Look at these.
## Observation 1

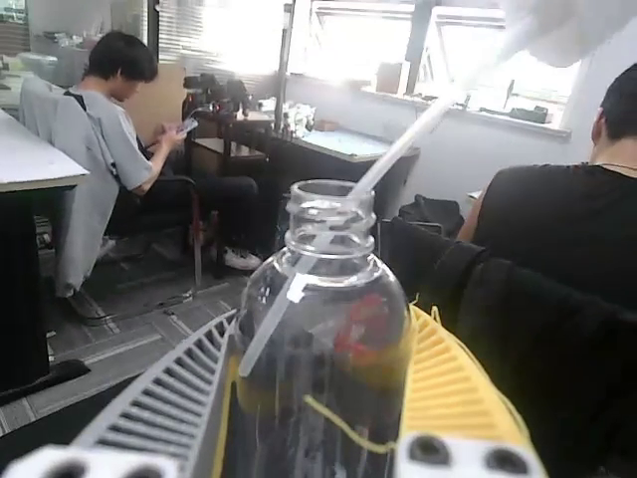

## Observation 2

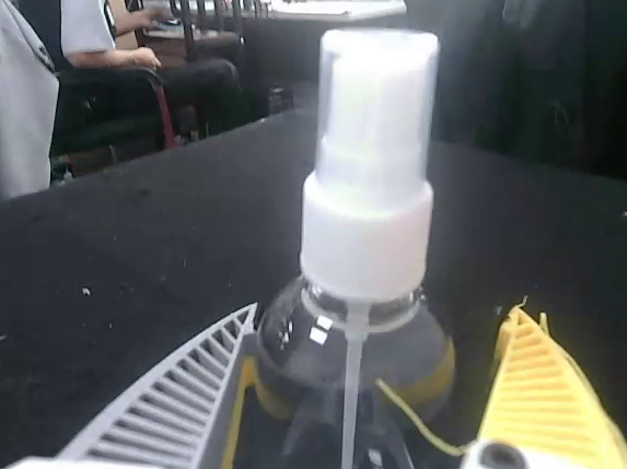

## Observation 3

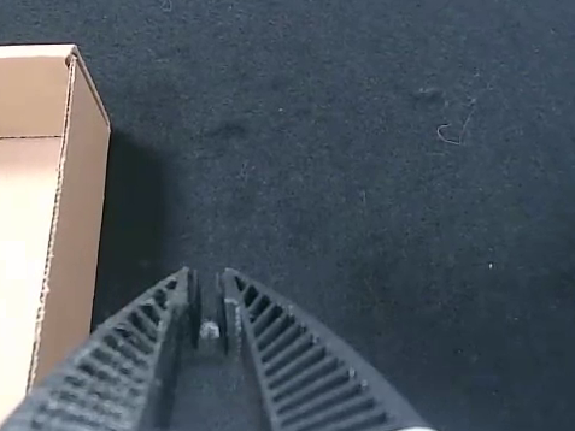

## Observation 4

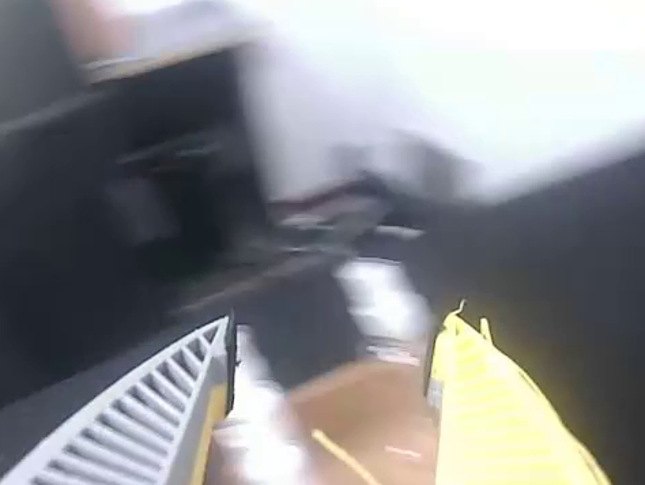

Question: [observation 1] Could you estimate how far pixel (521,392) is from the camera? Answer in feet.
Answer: 2.2

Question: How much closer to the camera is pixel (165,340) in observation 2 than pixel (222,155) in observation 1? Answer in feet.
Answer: 8.3

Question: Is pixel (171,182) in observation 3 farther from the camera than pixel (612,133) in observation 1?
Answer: No.

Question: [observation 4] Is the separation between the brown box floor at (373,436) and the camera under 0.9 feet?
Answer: No.

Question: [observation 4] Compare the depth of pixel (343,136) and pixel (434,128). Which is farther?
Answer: pixel (343,136)

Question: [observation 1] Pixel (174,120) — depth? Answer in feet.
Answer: 9.0

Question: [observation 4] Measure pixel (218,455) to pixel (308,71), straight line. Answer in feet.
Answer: 4.9

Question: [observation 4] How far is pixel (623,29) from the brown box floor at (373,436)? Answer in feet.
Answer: 2.3

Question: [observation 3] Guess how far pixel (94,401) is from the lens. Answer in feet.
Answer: 0.3

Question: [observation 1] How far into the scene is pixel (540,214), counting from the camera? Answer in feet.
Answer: 2.7

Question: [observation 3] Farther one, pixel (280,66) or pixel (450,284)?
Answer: pixel (280,66)

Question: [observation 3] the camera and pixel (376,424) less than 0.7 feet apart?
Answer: Yes.

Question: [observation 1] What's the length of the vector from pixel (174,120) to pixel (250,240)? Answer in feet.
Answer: 2.9

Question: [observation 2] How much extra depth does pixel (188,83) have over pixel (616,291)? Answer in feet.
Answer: 6.5

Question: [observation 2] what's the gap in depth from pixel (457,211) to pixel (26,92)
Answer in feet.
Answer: 4.1

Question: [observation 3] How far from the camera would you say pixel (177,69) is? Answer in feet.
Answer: 0.8

